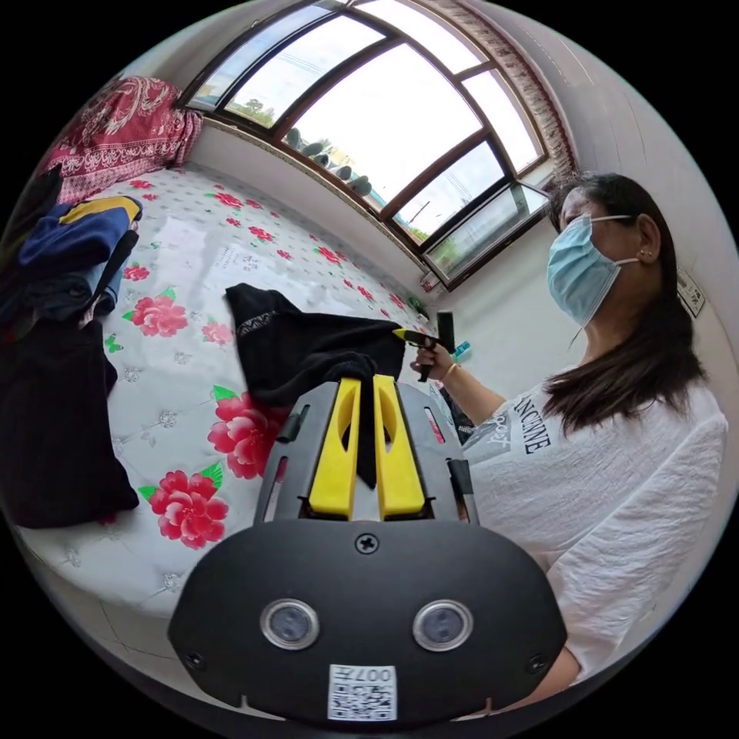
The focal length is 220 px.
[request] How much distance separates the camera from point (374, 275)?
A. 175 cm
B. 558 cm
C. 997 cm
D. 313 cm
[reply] A
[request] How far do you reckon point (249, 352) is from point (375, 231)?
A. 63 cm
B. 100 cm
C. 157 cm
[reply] C
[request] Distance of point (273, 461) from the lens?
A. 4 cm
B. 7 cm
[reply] B
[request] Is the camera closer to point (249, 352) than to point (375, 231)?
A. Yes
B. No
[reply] A
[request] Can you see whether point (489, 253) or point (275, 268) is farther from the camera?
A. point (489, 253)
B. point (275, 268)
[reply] A
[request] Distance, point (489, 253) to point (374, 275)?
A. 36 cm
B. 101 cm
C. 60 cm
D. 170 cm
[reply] B
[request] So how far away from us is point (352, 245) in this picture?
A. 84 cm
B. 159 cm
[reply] B
